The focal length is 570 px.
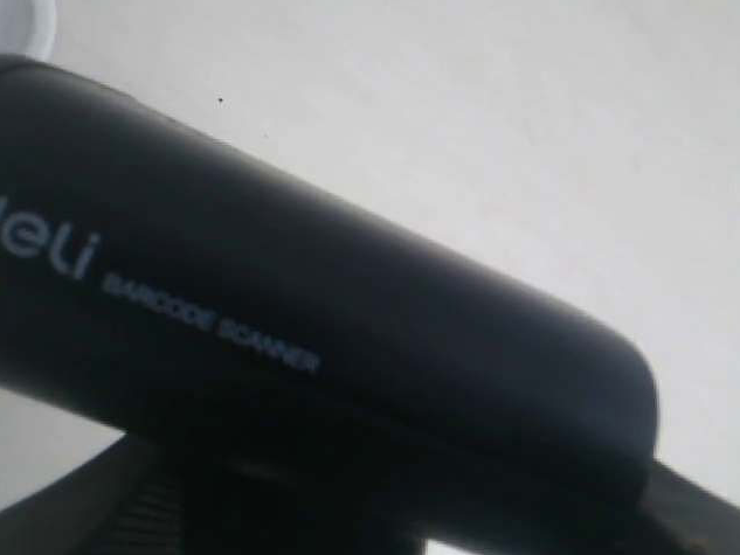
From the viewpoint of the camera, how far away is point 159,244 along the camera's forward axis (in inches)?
2.46

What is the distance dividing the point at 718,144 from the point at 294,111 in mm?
246

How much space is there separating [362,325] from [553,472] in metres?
0.030

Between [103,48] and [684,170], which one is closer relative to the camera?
[103,48]

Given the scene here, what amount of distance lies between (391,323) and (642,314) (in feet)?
0.888

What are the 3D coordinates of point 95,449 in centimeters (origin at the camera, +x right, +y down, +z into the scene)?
(-9.5, 5.9, 20.3)

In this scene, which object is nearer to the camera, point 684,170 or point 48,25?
point 48,25

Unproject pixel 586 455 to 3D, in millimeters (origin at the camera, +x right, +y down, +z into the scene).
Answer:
(27, 22, 74)

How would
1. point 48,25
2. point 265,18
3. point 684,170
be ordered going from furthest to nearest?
point 684,170 > point 265,18 > point 48,25

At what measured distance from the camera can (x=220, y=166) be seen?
7.0 centimetres

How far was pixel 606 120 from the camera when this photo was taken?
0.296m

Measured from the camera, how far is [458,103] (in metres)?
0.263

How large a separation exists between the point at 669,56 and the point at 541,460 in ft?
1.037

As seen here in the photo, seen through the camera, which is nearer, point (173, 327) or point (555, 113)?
point (173, 327)

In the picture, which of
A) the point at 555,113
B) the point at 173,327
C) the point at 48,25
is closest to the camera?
the point at 173,327

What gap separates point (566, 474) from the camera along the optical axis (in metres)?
0.073

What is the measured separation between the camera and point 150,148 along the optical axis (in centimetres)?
6.7

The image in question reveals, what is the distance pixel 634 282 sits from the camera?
0.300 m

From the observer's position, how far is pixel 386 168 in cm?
24.9

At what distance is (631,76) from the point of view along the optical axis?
30.4 centimetres

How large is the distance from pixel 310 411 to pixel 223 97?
185mm

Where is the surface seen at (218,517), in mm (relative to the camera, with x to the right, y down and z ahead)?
(-20, 31, 78)

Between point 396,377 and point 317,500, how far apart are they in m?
0.019
